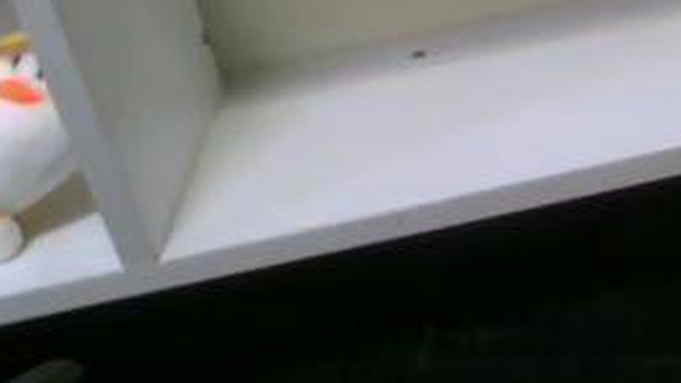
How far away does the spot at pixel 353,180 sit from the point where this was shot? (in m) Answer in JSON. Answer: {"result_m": 0.346}
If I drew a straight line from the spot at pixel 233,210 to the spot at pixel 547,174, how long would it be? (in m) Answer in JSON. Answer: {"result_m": 0.127}
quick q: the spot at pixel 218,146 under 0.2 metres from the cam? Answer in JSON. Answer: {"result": false}
